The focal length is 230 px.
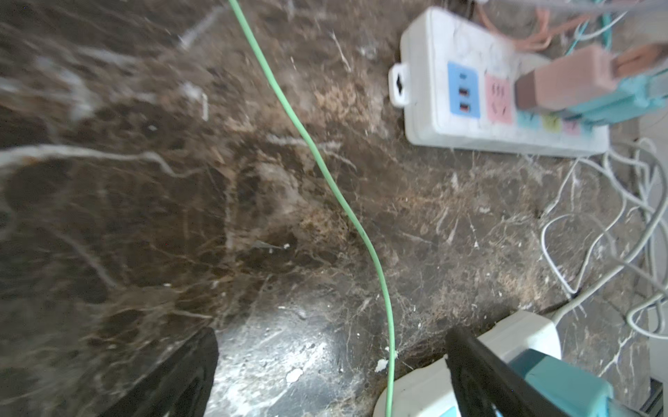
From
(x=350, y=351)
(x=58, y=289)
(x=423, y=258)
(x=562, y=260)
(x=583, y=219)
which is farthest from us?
(x=583, y=219)

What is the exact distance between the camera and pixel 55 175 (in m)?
0.094

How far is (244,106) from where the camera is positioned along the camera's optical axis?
0.127 meters

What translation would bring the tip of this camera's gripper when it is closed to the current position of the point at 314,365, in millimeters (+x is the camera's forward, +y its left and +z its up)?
(47, 9, -38)

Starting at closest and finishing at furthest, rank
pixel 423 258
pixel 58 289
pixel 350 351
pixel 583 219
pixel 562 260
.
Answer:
pixel 58 289 < pixel 350 351 < pixel 423 258 < pixel 562 260 < pixel 583 219

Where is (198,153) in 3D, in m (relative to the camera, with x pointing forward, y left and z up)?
(0.117, 0.066, 0.025)

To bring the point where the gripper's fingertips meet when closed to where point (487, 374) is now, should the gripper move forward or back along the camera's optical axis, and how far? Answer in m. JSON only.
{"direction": "back", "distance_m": 0.024}

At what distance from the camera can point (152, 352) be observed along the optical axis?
10.6cm

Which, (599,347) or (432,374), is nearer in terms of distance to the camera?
(432,374)

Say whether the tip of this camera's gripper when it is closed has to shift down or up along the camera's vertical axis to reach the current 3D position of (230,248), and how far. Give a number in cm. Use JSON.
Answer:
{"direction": "up", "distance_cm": 3.1}

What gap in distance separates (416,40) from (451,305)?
19.2 centimetres

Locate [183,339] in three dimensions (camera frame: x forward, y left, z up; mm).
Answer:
(112, 70, -59)

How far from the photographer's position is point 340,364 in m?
0.148

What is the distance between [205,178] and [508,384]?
13.8 centimetres

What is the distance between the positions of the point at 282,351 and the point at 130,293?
79 mm

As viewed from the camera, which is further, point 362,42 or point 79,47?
point 362,42

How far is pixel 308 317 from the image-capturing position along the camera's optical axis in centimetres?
14.0

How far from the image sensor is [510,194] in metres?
0.239

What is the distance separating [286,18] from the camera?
0.139m

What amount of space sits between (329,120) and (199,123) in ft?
0.242

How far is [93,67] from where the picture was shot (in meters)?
0.101

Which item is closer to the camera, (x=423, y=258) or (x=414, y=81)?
(x=414, y=81)

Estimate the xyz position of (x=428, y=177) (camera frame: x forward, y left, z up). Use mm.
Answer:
(187, -78, 23)

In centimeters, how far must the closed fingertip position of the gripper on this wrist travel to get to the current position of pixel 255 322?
5.2

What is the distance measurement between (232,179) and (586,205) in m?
0.448

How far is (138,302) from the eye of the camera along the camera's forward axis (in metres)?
0.105

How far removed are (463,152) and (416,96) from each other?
7.9 centimetres
